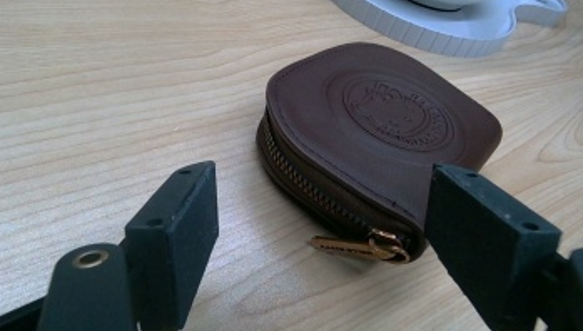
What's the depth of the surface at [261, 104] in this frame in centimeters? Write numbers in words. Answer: Eighteen centimetres.
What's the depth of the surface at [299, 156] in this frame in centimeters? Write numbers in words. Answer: Thirteen centimetres.
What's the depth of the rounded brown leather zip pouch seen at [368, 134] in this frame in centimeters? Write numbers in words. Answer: Fourteen centimetres.
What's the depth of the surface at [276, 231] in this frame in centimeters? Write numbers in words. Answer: Fourteen centimetres.
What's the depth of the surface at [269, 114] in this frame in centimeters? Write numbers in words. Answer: Fourteen centimetres.
